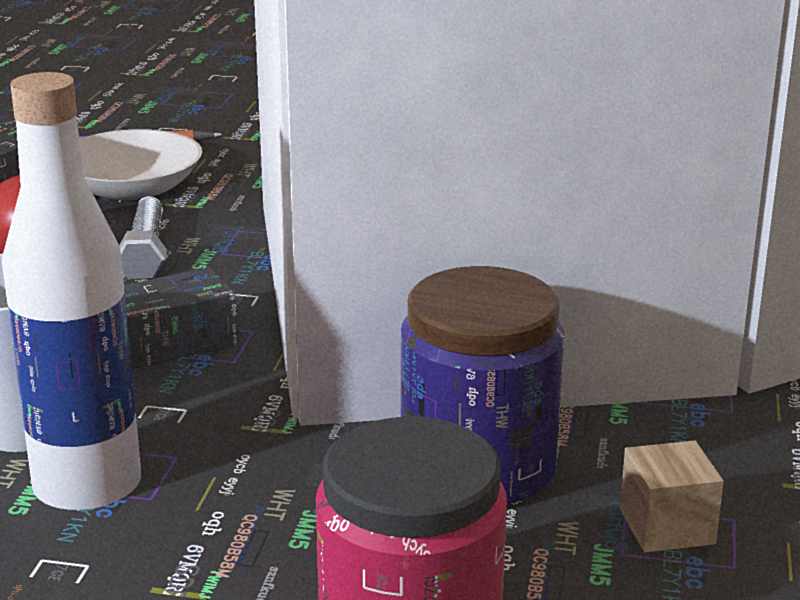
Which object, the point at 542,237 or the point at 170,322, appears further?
the point at 170,322

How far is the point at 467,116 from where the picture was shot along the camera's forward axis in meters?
0.789

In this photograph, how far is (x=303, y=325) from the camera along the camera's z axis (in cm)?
83.2

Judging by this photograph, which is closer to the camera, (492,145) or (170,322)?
(492,145)

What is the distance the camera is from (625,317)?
0.859 meters

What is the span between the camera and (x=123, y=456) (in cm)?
78.5

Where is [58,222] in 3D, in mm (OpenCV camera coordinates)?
(-169, -38, 719)

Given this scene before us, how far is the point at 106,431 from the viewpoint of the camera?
77.0 cm

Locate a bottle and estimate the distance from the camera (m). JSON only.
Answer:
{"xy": [67, 312], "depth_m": 0.731}

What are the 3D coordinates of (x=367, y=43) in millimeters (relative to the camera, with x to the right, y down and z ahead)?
(-17, -135, 763)

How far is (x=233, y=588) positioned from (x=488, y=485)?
0.528 ft

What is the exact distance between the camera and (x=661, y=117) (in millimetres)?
805

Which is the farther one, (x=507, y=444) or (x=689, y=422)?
(x=689, y=422)

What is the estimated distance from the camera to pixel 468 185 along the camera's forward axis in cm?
80.7

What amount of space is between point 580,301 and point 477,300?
104 millimetres

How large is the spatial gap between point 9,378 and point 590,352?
1.104 feet

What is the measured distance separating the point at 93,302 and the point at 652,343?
336mm

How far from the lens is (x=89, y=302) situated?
2.409ft

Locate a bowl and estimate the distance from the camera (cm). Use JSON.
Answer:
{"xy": [137, 162], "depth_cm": 122.2}
